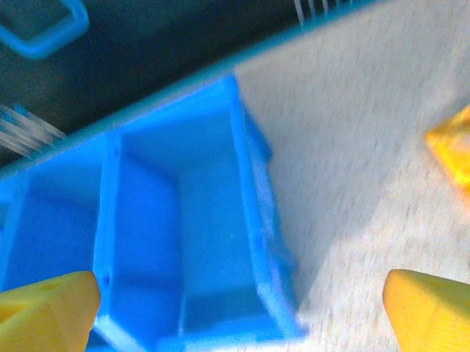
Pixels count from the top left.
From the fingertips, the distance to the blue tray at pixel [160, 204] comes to 26 cm.
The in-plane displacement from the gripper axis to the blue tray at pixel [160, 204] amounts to 9 cm left and 11 cm down.
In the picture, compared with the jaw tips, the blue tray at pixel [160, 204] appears higher.
